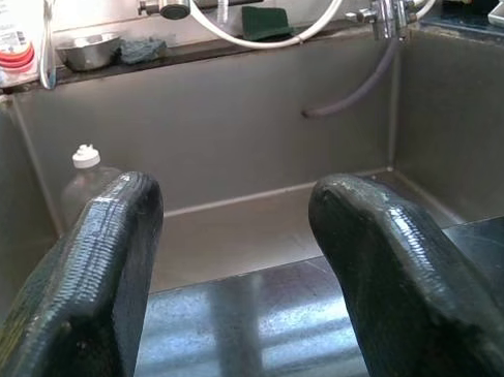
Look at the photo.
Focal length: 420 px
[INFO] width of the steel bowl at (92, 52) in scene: 70 millimetres
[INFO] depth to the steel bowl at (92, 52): 503 millimetres
